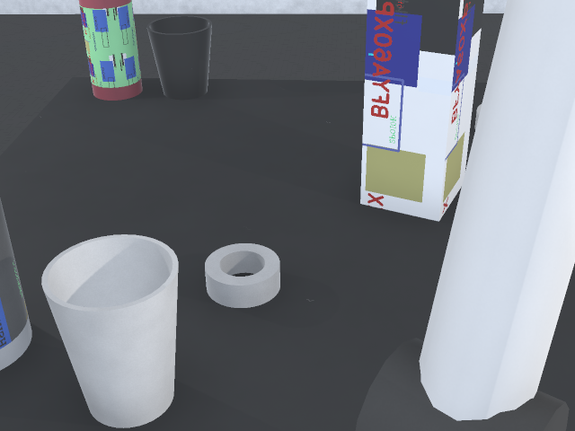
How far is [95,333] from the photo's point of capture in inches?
15.22

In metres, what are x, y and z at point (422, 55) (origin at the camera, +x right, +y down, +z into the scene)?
(0.098, -0.116, 0.558)

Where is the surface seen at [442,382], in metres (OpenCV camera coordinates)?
(0.055, 0.059, 0.271)

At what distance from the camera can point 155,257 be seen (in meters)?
0.433

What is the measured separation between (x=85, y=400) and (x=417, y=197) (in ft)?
1.007

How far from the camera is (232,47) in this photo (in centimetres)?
289.0

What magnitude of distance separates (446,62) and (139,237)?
0.856 ft

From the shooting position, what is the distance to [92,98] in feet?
2.826

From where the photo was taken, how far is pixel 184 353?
0.486m

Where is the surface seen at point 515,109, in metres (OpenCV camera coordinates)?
(0.072, -0.034, 0.244)

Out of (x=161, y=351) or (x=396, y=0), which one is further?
(x=396, y=0)

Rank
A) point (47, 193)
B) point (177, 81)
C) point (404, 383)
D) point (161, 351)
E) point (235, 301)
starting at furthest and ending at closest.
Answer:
point (177, 81) → point (47, 193) → point (235, 301) → point (161, 351) → point (404, 383)

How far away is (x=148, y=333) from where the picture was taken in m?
0.398

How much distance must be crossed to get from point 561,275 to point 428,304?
27.1cm

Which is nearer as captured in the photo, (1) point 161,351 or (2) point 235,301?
(1) point 161,351

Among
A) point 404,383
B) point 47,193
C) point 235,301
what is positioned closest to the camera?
point 404,383

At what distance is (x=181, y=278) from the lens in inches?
21.91

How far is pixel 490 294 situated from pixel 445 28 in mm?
329

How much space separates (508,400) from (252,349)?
244mm

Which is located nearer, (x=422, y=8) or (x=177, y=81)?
(x=422, y=8)

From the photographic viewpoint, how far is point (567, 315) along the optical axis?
1.679ft

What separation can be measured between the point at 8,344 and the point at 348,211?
287mm

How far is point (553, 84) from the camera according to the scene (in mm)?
237
